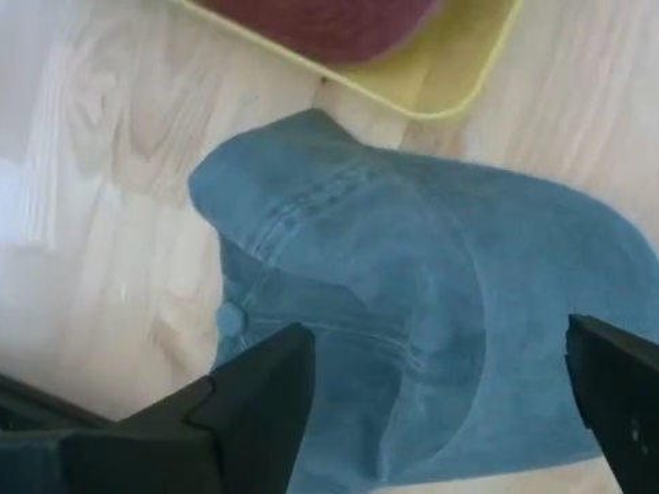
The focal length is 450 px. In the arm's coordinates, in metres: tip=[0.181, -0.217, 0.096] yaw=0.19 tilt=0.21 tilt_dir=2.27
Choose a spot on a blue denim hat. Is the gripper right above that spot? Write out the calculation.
Blue denim hat: at (527, 249)
Going straight down, the gripper lands at: (441, 249)
Gap right in the picture ~ 0.036 m
Gap up in the picture ~ 0.007 m
Picture right, in the arm's axes = (cos(yaw), sin(yaw)) = (cos(0.19), sin(0.19)) = (0.982, 0.189)
Picture up, in the arm's axes = (-sin(yaw), cos(yaw)) = (-0.189, 0.982)
Move = gap right * picture right + gap up * picture up = 0.036 * (0.982, 0.189) + 0.007 * (-0.189, 0.982) = (0.034, 0.014) m
Target = tip + move = (0.181, -0.217) + (0.034, 0.014) = (0.215, -0.203) m
Distance to move = sqrt(0.034**2 + 0.014**2) = 0.037 m
Lined up (within 0.02 m)? 0.037 >= 0.02, so no
